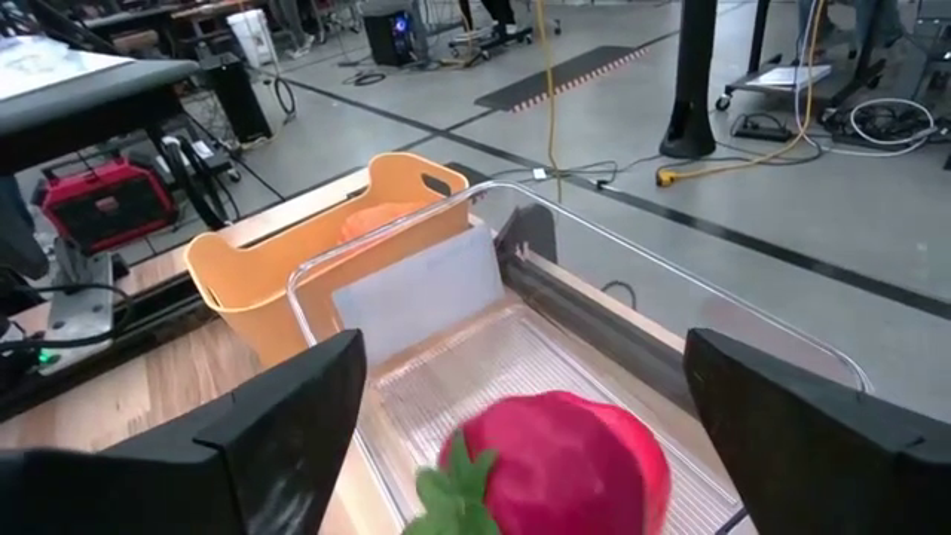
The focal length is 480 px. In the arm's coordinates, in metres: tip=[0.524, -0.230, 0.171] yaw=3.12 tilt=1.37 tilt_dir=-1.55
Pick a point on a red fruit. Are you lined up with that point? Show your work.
Red fruit: pixel (566, 482)
Spot straight below the gripper: (548, 476)
Offset right in the picture ≈ 0.005 m
Offset up in the picture ≈ -0.002 m
Picture right, in the arm's axes = (cos(yaw), sin(yaw)) = (cos(3.12), sin(3.12)) = (-1.000, 0.022)
Picture up, in the arm's axes = (-sin(yaw), cos(yaw)) = (-0.022, -1.000)
Move = offset right × picture right + offset up × picture up = 0.005 × (-1.000, 0.022) + (-0.002) × (-0.022, -1.000) = (-0.005, 0.002) m
Goal = tip + move = (0.524, -0.230) + (-0.005, 0.002) = (0.519, -0.228) m
Length of the move = √((-0.005)² + 0.002²) = 0.005 m
Lined up (within 0.02 m)? 0.005 < 0.02, so yes
